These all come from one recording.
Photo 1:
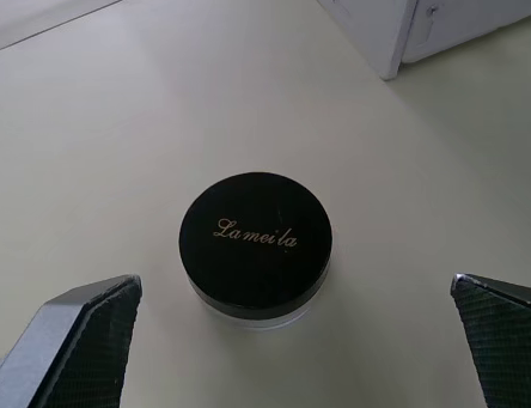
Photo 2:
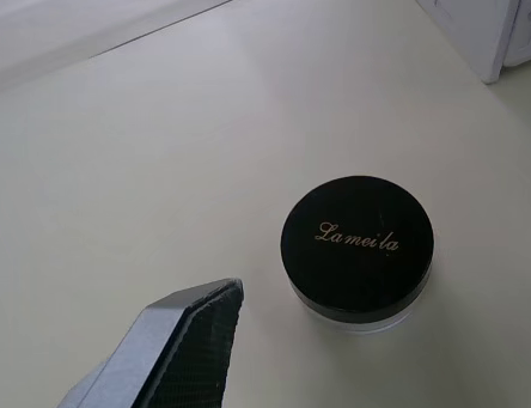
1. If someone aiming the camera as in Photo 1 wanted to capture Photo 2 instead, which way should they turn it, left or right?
Left
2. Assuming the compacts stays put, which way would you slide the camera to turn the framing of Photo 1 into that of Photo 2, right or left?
Left
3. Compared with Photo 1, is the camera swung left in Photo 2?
Yes
